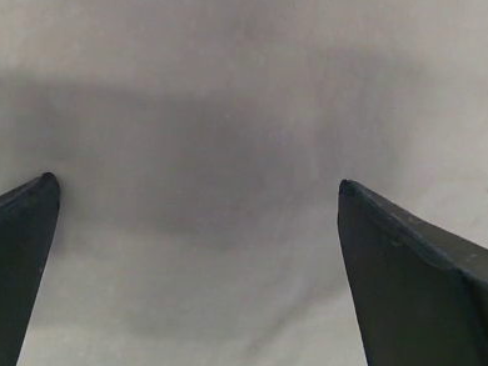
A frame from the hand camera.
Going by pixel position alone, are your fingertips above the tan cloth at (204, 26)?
No.
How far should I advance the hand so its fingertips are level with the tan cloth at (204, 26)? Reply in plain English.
3.9 centimetres along the approach axis.
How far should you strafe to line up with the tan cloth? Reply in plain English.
For the tan cloth: 0.2 centimetres right.
